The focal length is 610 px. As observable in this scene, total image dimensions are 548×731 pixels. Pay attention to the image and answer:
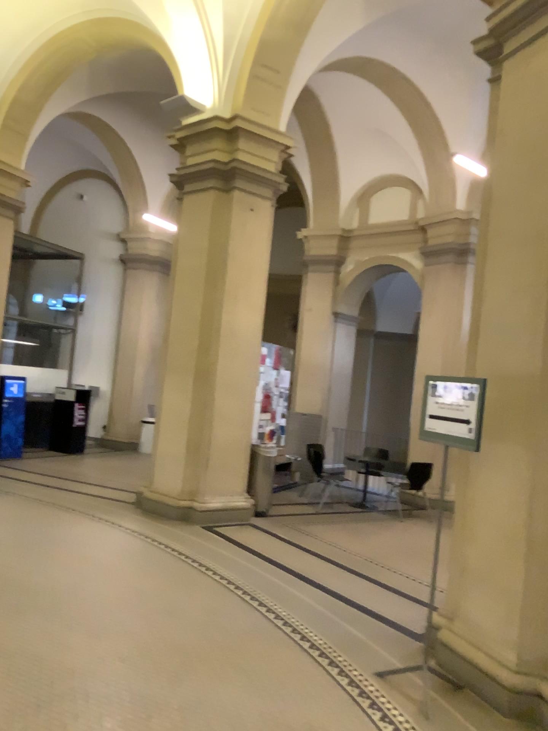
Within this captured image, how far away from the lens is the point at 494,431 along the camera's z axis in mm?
3748

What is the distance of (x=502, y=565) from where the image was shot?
3.50 metres

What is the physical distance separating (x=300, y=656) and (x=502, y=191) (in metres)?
3.16

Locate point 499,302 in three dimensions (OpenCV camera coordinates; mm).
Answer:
(1407, -381, 3799)

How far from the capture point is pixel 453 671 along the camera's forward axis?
3604 millimetres

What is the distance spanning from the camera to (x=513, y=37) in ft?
12.6

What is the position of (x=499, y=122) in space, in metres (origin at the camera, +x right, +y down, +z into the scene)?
(1.42, -1.52, 3.84)

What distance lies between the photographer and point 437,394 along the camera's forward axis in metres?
3.51

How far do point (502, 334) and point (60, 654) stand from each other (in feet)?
10.6

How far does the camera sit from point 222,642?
380cm

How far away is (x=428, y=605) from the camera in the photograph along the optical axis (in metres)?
4.68

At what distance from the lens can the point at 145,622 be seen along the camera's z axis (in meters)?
3.96

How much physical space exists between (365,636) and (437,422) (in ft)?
5.40

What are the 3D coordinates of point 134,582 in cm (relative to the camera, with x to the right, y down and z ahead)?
(-108, 168, 466)

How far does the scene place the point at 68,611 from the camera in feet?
13.2
